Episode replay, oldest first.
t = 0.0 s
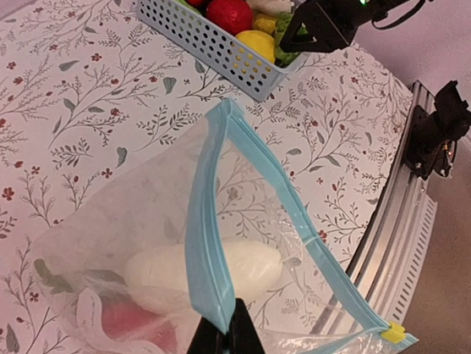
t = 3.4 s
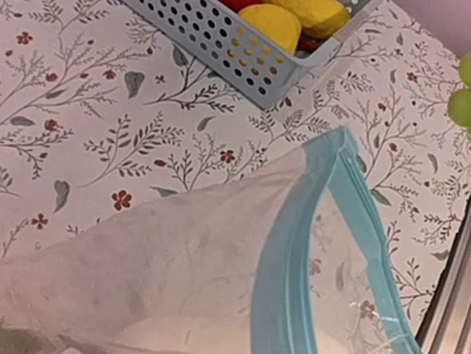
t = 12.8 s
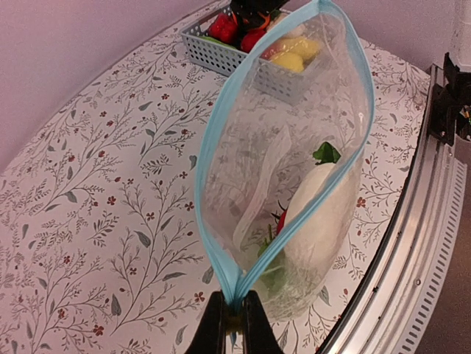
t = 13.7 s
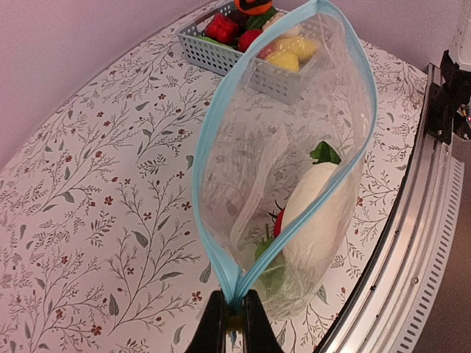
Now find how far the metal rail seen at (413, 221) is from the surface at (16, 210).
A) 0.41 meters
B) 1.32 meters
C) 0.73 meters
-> C) 0.73 meters
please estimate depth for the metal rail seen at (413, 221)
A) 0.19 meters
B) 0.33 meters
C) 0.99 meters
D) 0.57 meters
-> B) 0.33 meters
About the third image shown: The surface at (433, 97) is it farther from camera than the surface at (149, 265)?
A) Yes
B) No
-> A) Yes
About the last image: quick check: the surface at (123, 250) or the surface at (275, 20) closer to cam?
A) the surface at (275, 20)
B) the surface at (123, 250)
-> B) the surface at (123, 250)
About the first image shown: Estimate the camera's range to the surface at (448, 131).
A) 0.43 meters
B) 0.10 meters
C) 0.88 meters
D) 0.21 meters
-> A) 0.43 meters
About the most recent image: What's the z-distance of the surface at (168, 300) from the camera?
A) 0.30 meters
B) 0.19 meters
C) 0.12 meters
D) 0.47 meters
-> A) 0.30 meters
